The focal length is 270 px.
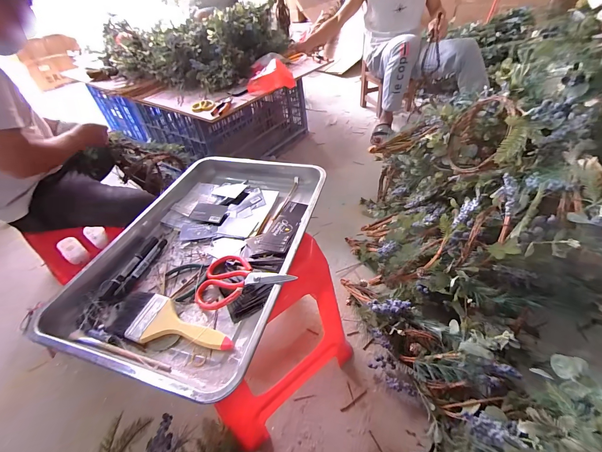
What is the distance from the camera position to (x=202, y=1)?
2.05 m

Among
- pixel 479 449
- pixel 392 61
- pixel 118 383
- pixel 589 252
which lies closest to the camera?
pixel 479 449

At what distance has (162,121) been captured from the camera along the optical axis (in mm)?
1376

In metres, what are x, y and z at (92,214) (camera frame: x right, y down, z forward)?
(-0.809, -0.045, 1.050)

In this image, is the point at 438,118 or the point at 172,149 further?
the point at 172,149

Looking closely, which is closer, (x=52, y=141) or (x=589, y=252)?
(x=589, y=252)

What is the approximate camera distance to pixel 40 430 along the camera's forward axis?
0.83m

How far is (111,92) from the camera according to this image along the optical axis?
160.4cm

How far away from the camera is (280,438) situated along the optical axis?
0.67 metres

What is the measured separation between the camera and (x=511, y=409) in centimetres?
52.2

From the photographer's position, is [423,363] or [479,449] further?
[423,363]

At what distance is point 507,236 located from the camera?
62.8cm

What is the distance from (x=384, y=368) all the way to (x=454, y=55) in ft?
5.58

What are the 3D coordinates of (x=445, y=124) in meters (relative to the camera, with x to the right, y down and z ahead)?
(0.427, -0.301, 0.803)

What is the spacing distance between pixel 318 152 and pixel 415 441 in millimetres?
1506

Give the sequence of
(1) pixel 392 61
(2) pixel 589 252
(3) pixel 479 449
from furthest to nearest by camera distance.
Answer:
(1) pixel 392 61
(2) pixel 589 252
(3) pixel 479 449

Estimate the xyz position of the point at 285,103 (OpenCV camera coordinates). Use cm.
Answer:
(-9.3, -74.6, 165.2)

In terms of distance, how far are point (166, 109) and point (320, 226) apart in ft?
2.99

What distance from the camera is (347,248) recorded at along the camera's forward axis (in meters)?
1.12

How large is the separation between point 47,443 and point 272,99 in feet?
5.57

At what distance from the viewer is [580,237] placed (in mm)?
508

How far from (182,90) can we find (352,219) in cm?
103.5

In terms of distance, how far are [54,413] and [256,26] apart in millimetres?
1931
